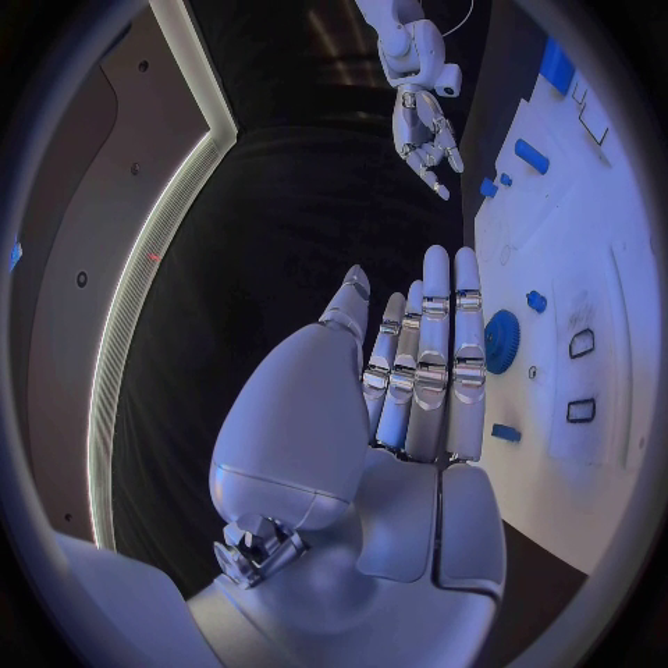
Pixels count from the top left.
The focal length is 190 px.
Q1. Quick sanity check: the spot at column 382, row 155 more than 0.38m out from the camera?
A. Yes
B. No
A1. A

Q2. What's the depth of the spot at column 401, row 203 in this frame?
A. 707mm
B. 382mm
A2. A

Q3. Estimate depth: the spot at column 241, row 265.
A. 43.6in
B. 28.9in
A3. B

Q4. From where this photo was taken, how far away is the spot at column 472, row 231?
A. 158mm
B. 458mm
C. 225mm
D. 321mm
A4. D

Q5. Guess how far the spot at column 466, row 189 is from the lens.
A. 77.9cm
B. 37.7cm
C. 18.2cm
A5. B

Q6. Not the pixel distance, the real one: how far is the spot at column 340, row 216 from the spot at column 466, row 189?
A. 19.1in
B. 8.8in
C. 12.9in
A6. A

